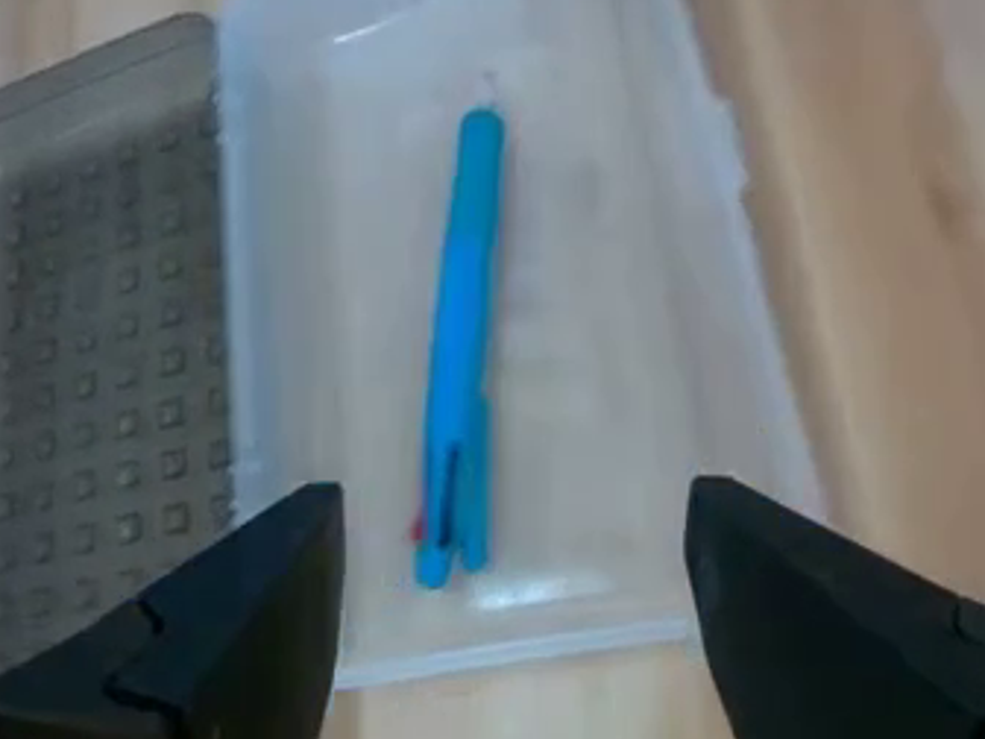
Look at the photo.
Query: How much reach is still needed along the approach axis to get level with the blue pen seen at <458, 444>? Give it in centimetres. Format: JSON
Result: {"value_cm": 12.6}
